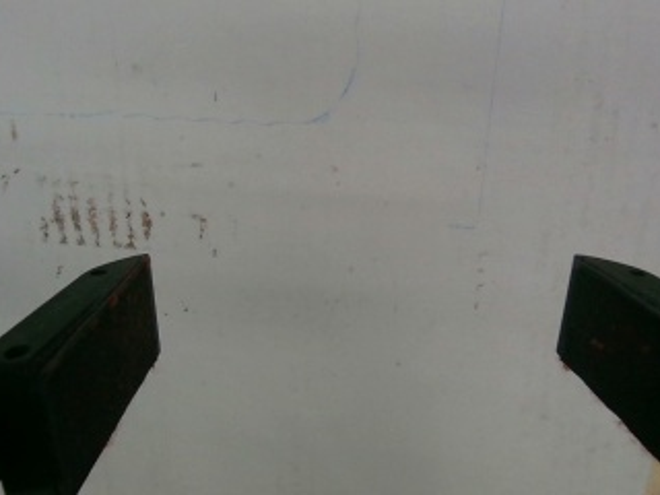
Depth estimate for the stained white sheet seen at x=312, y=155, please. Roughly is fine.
247 mm
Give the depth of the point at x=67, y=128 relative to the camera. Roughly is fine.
254 mm
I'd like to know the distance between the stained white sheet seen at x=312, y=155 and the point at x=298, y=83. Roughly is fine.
39 mm
